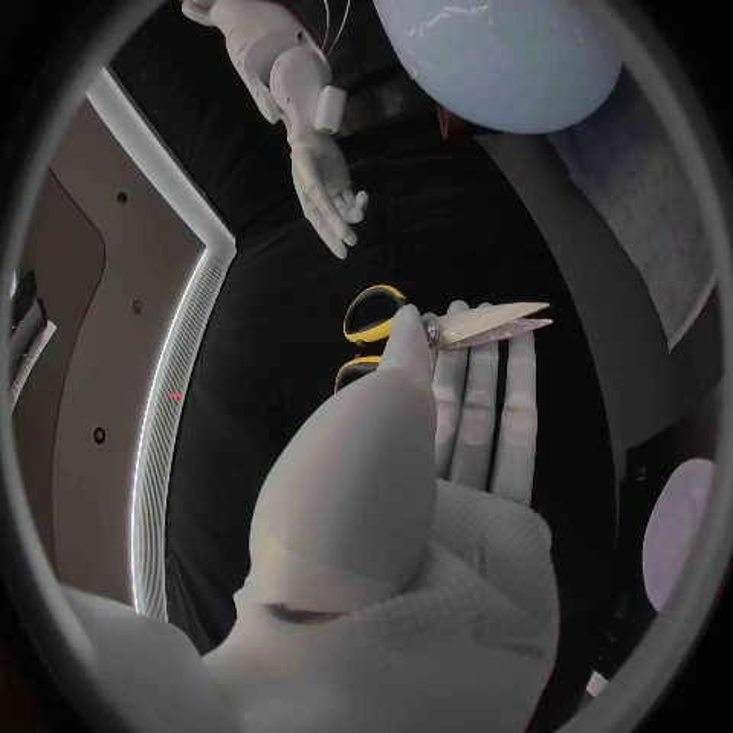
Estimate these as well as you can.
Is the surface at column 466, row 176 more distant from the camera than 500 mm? Yes
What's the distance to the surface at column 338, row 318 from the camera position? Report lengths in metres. 0.719 m.
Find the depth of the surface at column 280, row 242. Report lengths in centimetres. Maybe 110.9 cm.
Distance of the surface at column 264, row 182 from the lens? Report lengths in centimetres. Looks like 103.9 cm.
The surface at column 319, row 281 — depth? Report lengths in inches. That's 32.5 in.
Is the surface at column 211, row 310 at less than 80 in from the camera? Yes
